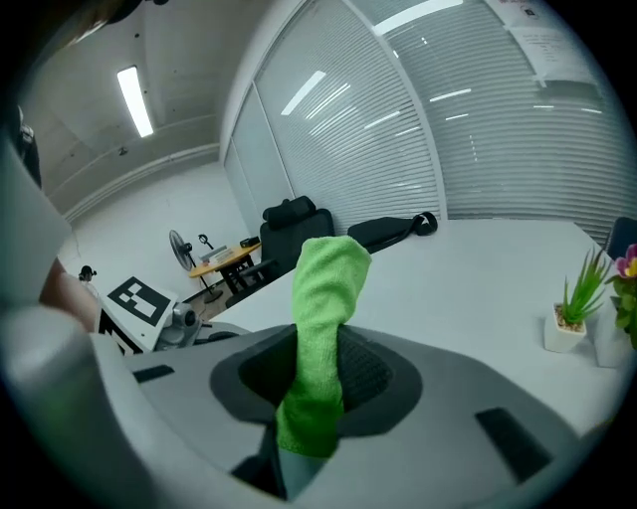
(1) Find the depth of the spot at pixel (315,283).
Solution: Roughly 10.8 centimeters.
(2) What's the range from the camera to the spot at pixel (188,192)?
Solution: Depth: 234.7 centimeters.
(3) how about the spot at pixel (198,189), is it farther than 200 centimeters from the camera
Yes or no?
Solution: yes
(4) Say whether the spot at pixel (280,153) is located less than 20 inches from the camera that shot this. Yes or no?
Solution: no
